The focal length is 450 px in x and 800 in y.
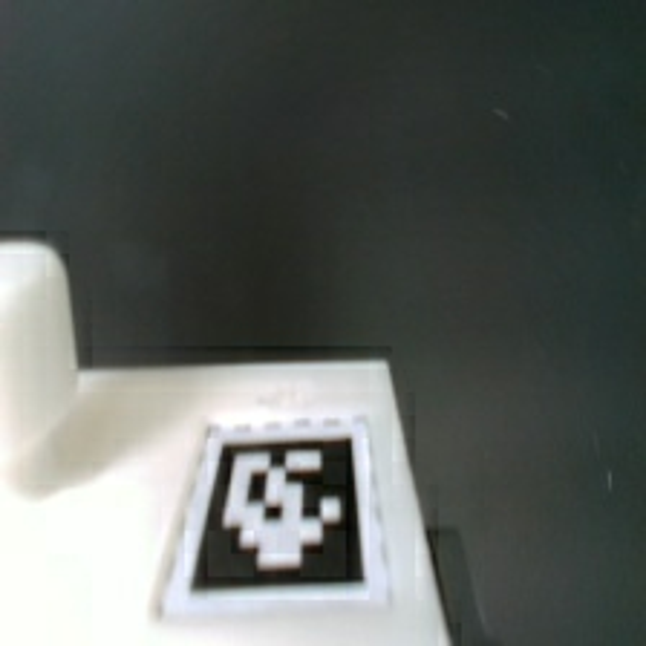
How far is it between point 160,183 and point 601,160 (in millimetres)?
131

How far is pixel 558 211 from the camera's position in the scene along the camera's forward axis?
138mm

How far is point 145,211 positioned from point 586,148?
131mm

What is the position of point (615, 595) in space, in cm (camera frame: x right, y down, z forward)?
(10.4, 5.7, 16.5)

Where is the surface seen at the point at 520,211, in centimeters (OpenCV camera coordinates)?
(5.8, -1.8, 13.8)

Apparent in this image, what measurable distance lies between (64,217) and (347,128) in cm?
8.6

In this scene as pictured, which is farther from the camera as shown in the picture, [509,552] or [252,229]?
[509,552]

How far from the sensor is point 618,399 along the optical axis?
0.493 ft

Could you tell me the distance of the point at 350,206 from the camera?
0.450ft

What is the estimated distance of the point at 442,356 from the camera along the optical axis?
147mm

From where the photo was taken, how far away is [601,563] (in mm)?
162

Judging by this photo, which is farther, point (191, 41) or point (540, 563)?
point (540, 563)

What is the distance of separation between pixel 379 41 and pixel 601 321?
86 millimetres

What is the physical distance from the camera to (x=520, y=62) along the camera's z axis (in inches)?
5.11

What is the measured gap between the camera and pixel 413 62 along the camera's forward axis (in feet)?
0.425

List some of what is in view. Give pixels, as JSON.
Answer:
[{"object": "tray", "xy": [232, 462]}]

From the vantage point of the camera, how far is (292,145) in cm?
13.4
